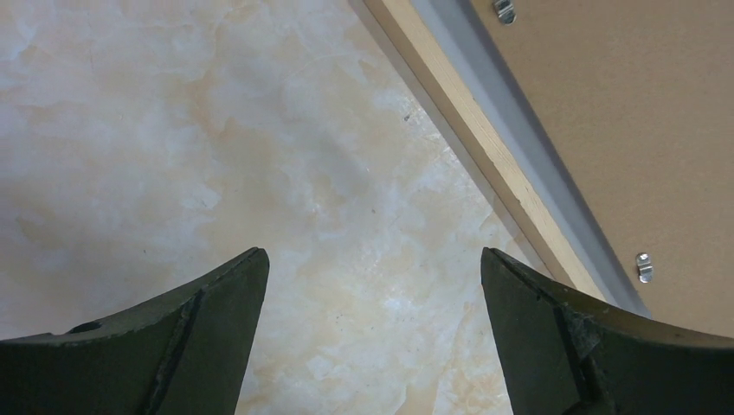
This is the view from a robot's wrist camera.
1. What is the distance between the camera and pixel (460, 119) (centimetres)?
23.8 cm
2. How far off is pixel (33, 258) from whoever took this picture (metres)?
0.198 m
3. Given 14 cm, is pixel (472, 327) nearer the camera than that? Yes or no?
no
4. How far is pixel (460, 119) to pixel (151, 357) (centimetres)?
21.1 cm
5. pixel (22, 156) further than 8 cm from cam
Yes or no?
yes
